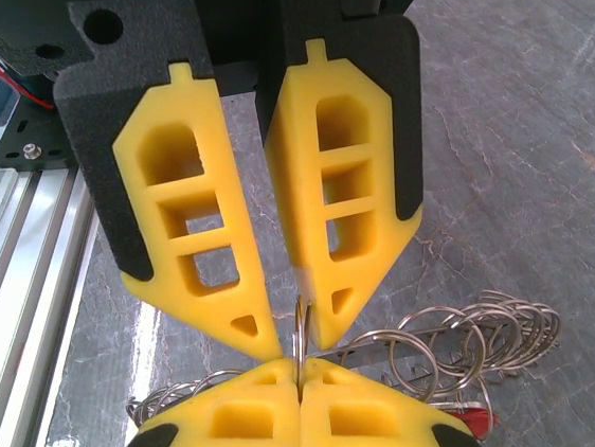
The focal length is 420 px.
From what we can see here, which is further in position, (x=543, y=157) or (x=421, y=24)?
(x=421, y=24)

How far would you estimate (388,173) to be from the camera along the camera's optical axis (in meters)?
0.086

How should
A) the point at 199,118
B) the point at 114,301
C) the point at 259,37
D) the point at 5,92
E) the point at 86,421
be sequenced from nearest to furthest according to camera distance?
the point at 199,118
the point at 259,37
the point at 86,421
the point at 114,301
the point at 5,92

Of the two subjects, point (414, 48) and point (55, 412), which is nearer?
point (414, 48)

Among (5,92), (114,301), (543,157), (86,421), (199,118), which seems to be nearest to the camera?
(199,118)

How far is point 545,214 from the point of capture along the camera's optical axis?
0.302 meters

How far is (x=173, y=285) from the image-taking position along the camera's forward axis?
0.268 feet

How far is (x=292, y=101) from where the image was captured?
79 mm

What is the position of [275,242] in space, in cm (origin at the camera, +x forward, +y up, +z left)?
(29.7, -1.3, 1.5)

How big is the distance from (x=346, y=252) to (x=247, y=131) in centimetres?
28.7

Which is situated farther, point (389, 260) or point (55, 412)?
point (55, 412)

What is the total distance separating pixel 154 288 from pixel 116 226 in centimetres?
1.4

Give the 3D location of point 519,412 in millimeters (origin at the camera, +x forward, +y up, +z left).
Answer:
(228, -106, -124)

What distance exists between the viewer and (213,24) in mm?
89

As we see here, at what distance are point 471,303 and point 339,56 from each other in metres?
0.230

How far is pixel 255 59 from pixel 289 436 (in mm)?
90

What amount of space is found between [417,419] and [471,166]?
0.992 ft

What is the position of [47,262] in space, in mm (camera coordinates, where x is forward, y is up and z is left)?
(296, -28, 179)

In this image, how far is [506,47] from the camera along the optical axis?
16.54 inches

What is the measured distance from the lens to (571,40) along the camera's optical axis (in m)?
0.422

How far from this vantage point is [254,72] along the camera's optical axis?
11.5 centimetres

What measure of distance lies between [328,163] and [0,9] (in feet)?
0.207

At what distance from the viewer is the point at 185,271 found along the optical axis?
84 mm
